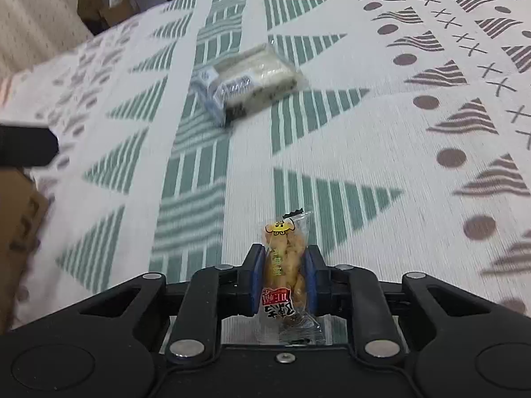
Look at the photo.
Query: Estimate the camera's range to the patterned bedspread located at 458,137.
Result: 17.8 cm
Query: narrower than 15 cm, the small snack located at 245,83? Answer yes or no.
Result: Yes
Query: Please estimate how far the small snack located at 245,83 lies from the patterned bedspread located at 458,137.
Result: 14.7 cm
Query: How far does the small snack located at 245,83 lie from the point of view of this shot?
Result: 23.0 cm
